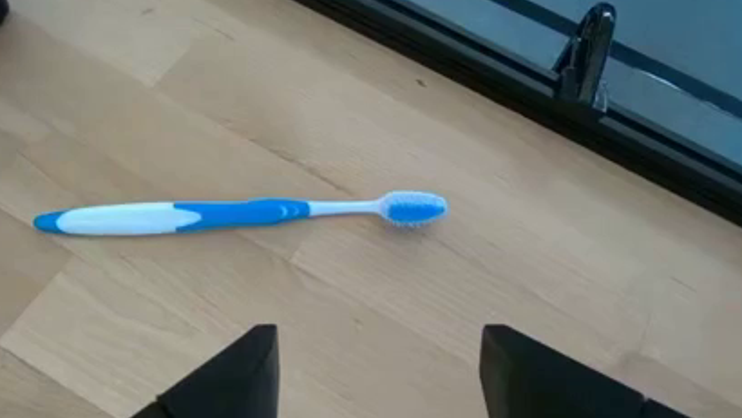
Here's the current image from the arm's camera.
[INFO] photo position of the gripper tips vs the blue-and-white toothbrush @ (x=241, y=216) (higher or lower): lower
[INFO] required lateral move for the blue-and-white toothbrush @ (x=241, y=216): left
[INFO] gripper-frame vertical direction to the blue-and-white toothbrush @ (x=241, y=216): down
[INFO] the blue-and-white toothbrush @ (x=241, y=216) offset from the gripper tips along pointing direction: 15.4 centimetres
